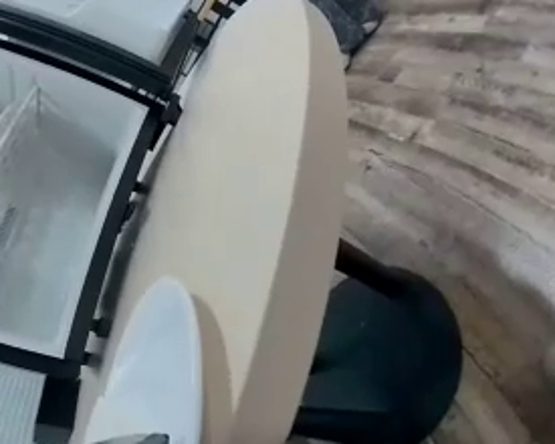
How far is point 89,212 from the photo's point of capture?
531mm

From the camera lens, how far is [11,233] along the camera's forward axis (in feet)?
1.39

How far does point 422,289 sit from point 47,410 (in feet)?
3.12

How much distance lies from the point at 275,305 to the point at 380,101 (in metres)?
1.46

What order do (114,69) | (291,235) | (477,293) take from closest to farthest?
(291,235), (114,69), (477,293)

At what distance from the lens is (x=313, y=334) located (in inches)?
3.69

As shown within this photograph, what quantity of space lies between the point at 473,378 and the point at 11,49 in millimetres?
1096

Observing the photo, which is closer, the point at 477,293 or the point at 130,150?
the point at 130,150

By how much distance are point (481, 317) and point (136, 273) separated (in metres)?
0.78

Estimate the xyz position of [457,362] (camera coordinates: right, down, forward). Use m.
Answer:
(0.452, 0.317, 0.657)

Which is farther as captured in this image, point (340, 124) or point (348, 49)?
point (348, 49)

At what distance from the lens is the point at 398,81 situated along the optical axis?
4.298 feet

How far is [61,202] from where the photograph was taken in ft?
1.65

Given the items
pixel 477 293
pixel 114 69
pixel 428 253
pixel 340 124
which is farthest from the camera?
pixel 428 253

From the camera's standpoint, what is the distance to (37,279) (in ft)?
1.40

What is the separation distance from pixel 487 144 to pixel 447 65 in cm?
43.7

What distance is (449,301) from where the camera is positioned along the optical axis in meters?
0.77

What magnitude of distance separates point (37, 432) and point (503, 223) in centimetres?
115.6

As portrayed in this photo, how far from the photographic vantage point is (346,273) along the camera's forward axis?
0.80 m

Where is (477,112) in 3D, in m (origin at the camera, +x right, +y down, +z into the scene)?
(0.639, -0.371, 0.929)

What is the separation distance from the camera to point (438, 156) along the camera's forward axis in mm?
995

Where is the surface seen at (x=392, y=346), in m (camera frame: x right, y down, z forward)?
(0.335, 0.335, 0.803)

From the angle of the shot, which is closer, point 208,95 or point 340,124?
point 340,124
